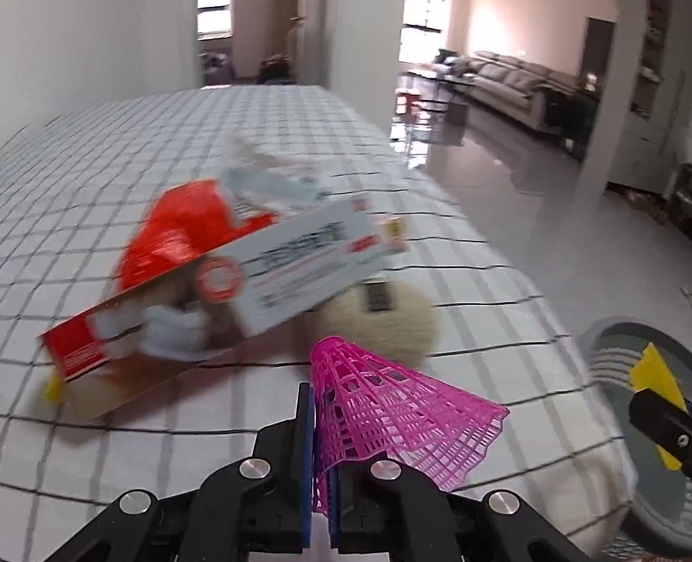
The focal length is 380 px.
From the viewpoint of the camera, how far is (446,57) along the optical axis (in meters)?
5.67

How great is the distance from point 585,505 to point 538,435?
56 mm

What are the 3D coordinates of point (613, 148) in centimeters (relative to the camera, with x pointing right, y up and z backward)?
(239.2, 119.2, -262.6)

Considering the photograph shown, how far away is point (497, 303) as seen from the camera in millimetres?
298

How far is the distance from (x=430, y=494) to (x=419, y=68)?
6491mm

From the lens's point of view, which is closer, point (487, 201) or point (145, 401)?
point (145, 401)

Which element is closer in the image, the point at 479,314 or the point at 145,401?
the point at 145,401

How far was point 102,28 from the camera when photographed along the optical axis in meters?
1.06

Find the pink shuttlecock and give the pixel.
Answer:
(398, 411)

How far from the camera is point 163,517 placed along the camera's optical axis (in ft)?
0.20

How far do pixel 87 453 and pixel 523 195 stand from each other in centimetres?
280.7

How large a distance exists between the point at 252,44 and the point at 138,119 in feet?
17.26

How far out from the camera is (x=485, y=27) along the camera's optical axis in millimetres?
5096

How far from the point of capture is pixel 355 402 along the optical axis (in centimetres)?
11.3

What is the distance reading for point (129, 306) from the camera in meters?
0.17

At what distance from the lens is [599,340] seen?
0.34m

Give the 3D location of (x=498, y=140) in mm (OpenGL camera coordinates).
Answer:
(1597, 1464, -3566)

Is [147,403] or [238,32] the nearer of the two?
[147,403]
